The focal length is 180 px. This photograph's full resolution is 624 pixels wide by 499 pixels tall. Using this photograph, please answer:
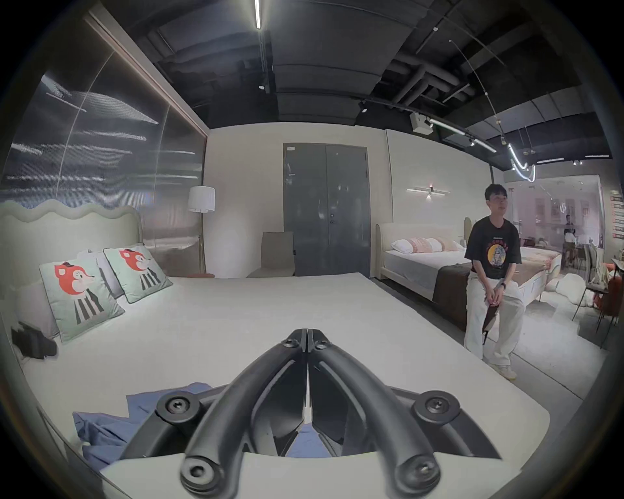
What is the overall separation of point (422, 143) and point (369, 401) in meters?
4.288

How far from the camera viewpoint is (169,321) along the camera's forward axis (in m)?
0.594

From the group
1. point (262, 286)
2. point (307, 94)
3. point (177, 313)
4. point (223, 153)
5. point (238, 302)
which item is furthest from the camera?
point (223, 153)

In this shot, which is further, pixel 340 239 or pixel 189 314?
pixel 340 239

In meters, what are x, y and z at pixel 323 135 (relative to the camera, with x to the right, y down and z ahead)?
(0.201, -1.966, 2.759)

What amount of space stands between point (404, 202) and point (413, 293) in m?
1.688

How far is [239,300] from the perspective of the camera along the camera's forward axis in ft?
2.975

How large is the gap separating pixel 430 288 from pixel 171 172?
3.295 m

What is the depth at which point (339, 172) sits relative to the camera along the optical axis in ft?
9.385

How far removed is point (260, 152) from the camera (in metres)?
2.694

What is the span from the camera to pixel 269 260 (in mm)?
2024

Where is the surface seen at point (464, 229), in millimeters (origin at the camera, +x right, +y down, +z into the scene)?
(3410, -463, 3211)

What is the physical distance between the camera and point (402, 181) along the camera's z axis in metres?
2.965

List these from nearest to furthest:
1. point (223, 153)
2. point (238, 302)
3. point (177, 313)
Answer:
point (177, 313) < point (238, 302) < point (223, 153)

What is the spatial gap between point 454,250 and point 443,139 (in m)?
2.544

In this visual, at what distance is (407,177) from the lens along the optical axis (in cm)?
296.5

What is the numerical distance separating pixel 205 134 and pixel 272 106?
1.282m

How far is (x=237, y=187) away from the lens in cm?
271.5

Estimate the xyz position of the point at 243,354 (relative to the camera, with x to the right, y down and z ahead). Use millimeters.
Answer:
(-202, 309, 467)

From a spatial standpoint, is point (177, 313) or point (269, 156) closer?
point (177, 313)

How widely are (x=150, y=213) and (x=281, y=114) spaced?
2443 mm

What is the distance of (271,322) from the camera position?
2.233ft

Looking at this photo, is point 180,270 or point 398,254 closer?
point 180,270
